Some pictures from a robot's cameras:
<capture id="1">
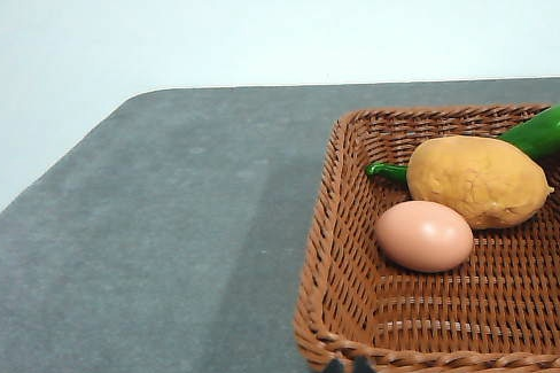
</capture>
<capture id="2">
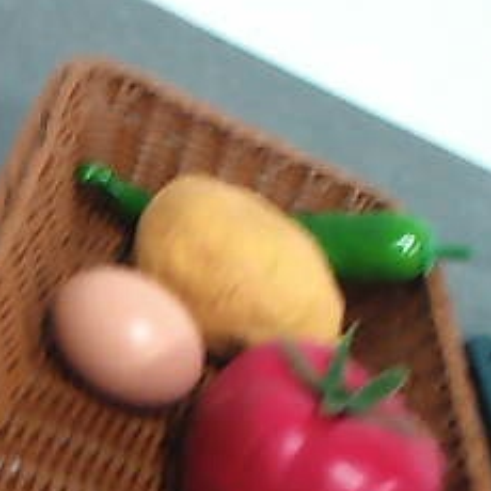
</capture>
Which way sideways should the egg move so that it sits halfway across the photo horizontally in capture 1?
Left

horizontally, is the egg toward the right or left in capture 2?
Left

